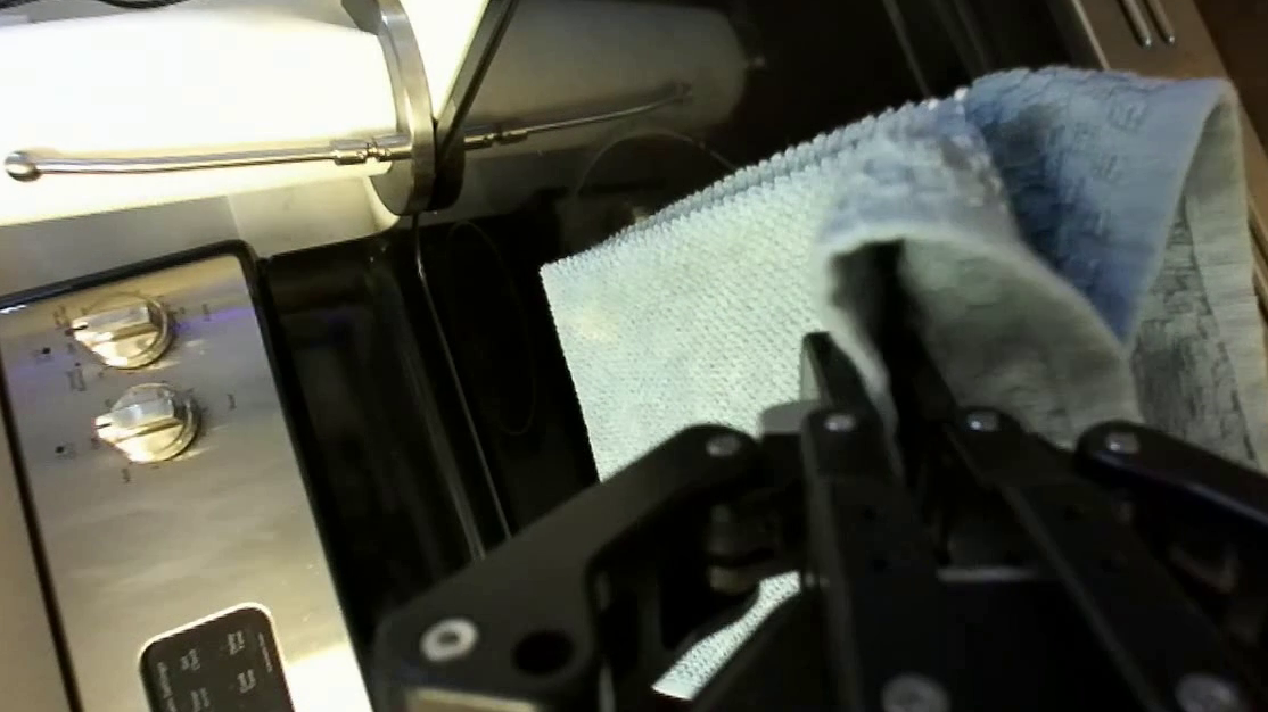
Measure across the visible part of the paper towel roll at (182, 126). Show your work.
Actual span ≈ 12.1 cm
Edge pixels: (169, 11), (191, 198)
Span in the image = sqrt((191 - 169)^2 + (198 - 11)^2) = 188 px
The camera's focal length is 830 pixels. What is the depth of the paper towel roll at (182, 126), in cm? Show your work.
Depth = focal length * actual span / span in the image = 830 * 12.1 / 188 = 53.4 cm
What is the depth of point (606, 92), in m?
0.36
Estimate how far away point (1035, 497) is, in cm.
10.4
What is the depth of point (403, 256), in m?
0.69
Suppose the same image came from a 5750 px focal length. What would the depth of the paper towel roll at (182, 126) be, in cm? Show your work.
Depth = focal length * actual span / span in the image = 5750 * 12.1 / 188 = 370.1 cm
